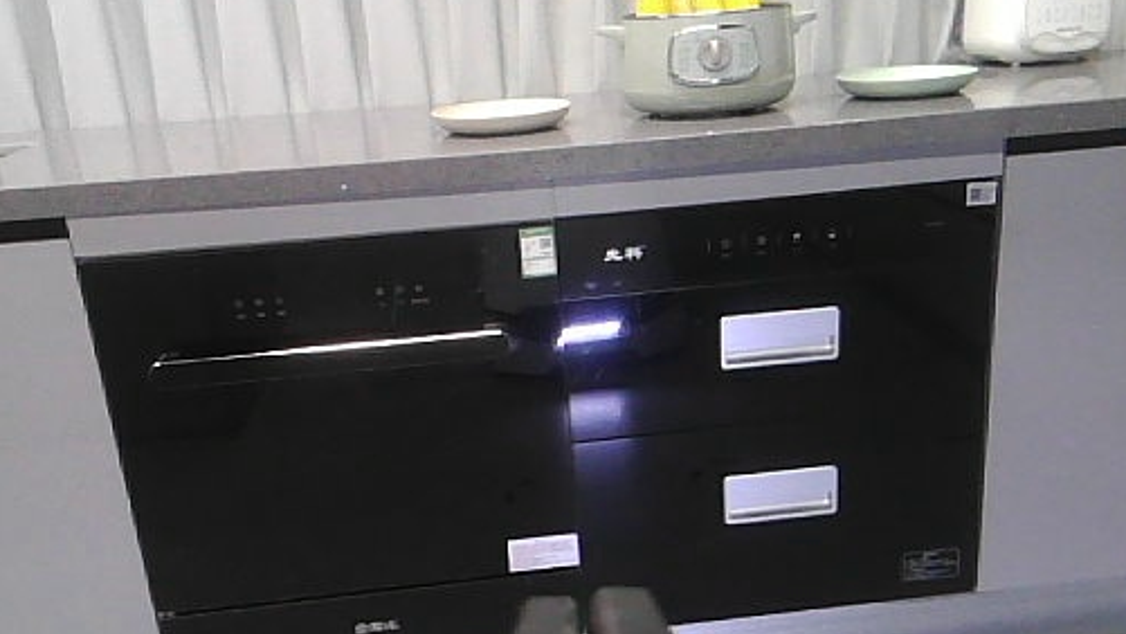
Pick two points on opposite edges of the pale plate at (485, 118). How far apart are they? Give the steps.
Actual size ≈ 17.7 cm
Edges: (435, 122), (567, 113)
Size in the image = √((567 − 435)² + (122 − 113)²) = 132 px
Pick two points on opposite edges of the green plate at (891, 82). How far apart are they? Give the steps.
Actual size ≈ 17.2 cm
Edges: (839, 84), (969, 80)
Size in the image = √((969 − 839)² + (84 − 80)²) = 130 px
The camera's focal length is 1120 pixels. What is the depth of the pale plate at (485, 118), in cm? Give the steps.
Depth = focal length × actual size / size in the image = 1120 × 17.7 / 132 = 150.2 cm
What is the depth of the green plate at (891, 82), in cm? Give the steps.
Depth = focal length × actual size / size in the image = 1120 × 17.2 / 130 = 148.2 cm
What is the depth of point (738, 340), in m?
1.56
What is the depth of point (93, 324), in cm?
145.1
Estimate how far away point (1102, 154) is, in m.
1.45
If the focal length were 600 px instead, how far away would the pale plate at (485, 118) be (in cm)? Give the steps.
Depth = focal length × actual size / size in the image = 600 × 17.7 / 132 = 80.5 cm
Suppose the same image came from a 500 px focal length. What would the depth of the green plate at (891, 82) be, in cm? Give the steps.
Depth = focal length × actual size / size in the image = 500 × 17.2 / 130 = 66.2 cm
